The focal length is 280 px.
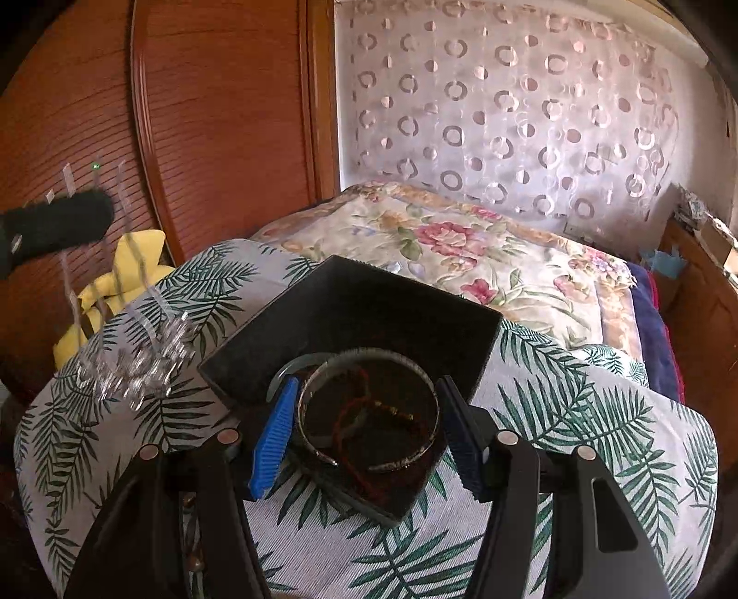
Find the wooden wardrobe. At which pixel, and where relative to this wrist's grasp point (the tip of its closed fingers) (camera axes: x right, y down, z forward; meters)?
(207, 115), offset (-0.505, -0.653, 0.501)

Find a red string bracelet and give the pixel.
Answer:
(355,414)

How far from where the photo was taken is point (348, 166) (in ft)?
6.750

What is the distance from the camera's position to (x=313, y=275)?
19.2 centimetres

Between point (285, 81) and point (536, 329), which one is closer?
point (536, 329)

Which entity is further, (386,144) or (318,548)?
(386,144)

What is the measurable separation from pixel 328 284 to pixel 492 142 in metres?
1.811

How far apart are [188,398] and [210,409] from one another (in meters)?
0.024

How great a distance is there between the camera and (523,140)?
52.03 inches

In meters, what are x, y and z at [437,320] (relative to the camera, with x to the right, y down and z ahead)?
(0.044, 0.006, 0.175)

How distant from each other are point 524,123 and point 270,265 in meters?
1.785

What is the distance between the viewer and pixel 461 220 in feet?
3.489

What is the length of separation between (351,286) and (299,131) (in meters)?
1.115

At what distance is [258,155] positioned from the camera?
88.8cm

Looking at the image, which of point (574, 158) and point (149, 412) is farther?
point (574, 158)

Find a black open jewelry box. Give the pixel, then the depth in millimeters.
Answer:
(369,314), 204 millimeters

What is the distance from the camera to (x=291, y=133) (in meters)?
0.969

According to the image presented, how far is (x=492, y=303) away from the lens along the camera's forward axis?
0.673 meters

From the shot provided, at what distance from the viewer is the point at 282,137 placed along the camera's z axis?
942 mm

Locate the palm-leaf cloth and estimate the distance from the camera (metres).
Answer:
(599, 414), 0.149 metres

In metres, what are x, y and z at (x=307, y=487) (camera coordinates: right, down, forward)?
(-0.034, 0.101, 0.136)
